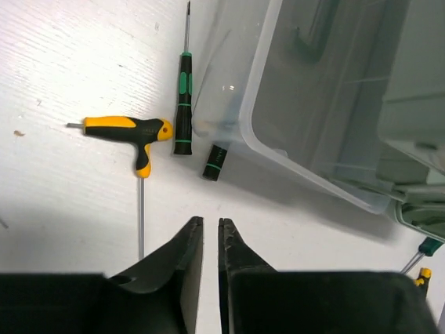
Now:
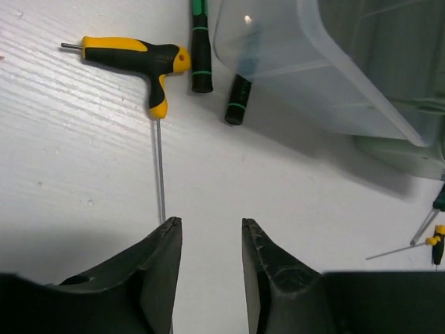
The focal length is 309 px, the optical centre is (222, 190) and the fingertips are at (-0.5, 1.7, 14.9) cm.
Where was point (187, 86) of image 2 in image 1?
[171, 149]
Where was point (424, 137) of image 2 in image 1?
[374, 206]
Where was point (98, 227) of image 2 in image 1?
[87, 262]
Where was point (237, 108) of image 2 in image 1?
[213, 169]
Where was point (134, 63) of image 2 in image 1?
[125, 135]
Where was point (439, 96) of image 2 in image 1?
[380, 179]
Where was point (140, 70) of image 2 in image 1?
[130, 140]
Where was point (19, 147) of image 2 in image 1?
[30, 200]
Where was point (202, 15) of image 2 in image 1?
[186, 94]
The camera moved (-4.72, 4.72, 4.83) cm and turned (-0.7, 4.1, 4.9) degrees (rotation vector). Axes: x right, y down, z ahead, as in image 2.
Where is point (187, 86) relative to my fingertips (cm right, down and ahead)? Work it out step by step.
In image 1: (171, 149)
Lens distortion: small
Without the rotation = (171, 149) rotated by (0.7, -4.1, -4.9) degrees = (144, 150)
Shift in y = 150 - 86 = 64 px
Pixels from centre = 150 - 190 = -40 px
Depth = (focal length · move down - pixels from centre · move ahead) / shift = (309 · 4.72 - (-40) · 4.83) / 64 = (1458.48 - (-193.2)) / 64 = 1651.68 / 64 = 25.8 cm
Right of the camera = (x - centre x) · depth / focal length = (187 - 222) · 25.8 / 309 = -2.9 cm
Down from the camera = (y - centre y) · depth / focal length = (86 - 190) · 25.8 / 309 = -8.7 cm
From the fingertips = (right, down, depth) - fingertips = (-2.9, -8.7, 25.8) - (-0.5, 1.7, 14.9) = (-2.4, -10.4, 10.9) cm
Between the fingers? no
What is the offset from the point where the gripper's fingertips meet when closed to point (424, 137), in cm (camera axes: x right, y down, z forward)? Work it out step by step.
In image 1: (374, 206)
Lens distortion: small
Without the rotation = (374, 206) rotated by (0.7, -4.1, -4.9) degrees = (348, 190)
Shift in x = 348 - 424 = -76 px
Pixels from centre = 348 - 222 = 126 px
Depth = (focal length · move right - pixels from centre · move ahead) / shift = (309 · (-4.72) - 126 · 4.83) / (-76) = (-1458.48 - 608.58) / (-76) = -2067.06 / (-76) = 27.2 cm
Right of the camera ≈ 18.1 cm
Down from the camera ≈ -4.7 cm
From the fingertips = (right, down, depth) - fingertips = (18.1, -4.7, 27.2) - (-0.5, 1.7, 14.9) = (18.6, -6.4, 12.3) cm
Between the fingers? no
